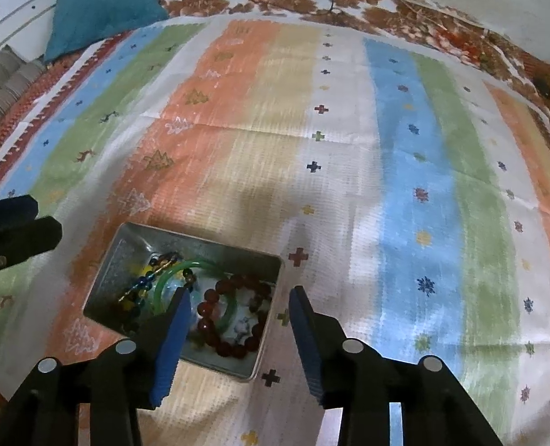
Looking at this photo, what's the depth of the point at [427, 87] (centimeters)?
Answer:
42.8 cm
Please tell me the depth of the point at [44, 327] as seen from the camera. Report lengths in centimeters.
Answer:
20.1 cm
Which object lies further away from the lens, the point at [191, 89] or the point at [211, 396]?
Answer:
the point at [191, 89]
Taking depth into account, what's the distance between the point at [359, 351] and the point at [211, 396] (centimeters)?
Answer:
17.8 cm
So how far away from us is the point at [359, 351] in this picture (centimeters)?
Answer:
7.6 cm
